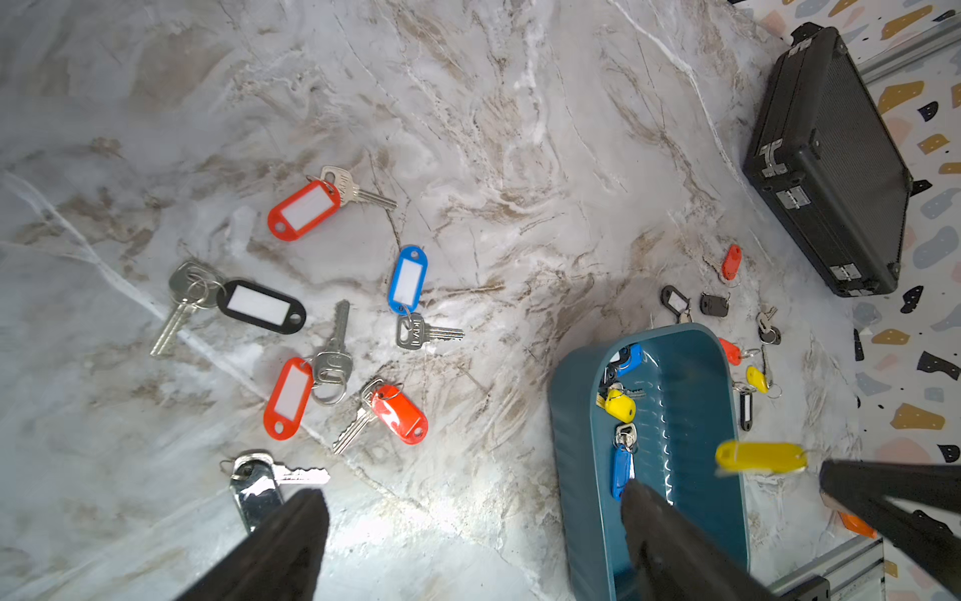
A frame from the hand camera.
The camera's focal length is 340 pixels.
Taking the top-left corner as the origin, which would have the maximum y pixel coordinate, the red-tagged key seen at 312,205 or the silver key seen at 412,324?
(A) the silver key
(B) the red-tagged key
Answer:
A
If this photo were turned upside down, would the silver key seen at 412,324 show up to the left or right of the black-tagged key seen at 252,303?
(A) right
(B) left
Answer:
B
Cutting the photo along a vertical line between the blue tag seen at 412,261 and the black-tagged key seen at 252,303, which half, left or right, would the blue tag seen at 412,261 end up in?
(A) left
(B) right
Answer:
B
